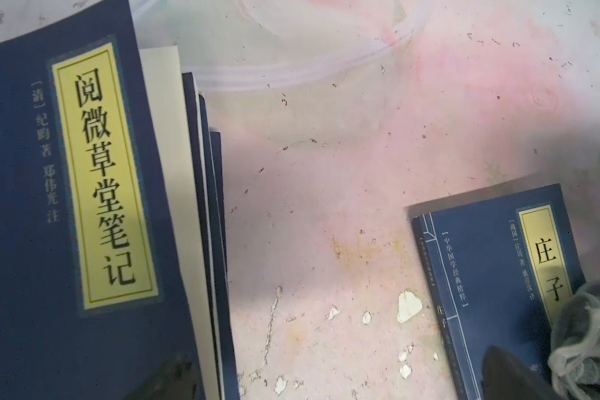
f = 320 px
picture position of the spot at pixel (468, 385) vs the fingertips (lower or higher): lower
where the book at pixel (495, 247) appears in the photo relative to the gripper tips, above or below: above
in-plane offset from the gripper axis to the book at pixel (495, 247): 11 cm to the right, then 6 cm down
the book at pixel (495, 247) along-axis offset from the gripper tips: 12 cm
